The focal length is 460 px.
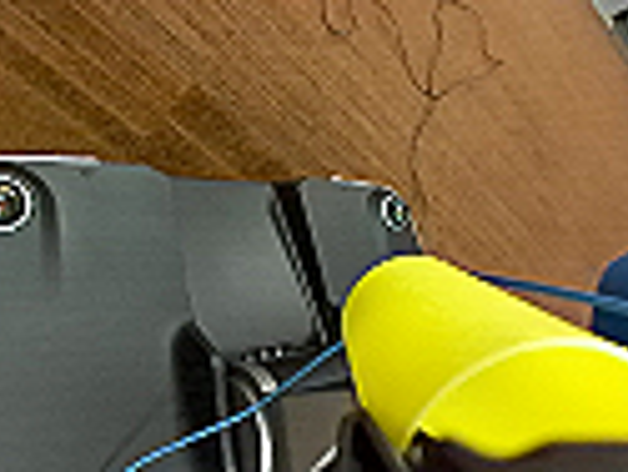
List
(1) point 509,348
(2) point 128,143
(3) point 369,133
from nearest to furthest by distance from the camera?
1. (1) point 509,348
2. (2) point 128,143
3. (3) point 369,133

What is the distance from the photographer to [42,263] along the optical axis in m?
0.427

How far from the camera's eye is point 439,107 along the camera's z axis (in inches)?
50.88

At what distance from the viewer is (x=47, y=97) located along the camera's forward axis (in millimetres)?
746

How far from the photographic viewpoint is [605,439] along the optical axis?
0.168 meters

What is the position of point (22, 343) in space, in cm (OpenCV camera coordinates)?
(-26.4, 9.8, 40.2)

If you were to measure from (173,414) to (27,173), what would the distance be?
0.276 m

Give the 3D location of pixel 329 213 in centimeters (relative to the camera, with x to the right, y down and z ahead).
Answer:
(2.2, -3.4, 68.5)

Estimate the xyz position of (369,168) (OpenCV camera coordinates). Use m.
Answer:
(0.132, -0.164, 1.107)

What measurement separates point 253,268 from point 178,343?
17.1cm

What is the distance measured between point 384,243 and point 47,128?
0.582 meters

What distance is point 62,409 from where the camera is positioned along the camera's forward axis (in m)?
0.401

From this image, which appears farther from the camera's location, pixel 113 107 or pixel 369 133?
pixel 369 133

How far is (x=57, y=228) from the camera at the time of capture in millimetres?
442

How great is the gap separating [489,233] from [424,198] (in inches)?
10.32

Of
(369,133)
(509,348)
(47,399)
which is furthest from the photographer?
(369,133)

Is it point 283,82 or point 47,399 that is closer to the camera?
point 47,399

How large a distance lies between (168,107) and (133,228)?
465mm

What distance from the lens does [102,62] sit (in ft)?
2.667

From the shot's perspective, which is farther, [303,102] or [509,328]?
[303,102]

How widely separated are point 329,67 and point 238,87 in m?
0.257

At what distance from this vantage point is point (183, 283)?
488mm

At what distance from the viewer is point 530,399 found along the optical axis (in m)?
0.185
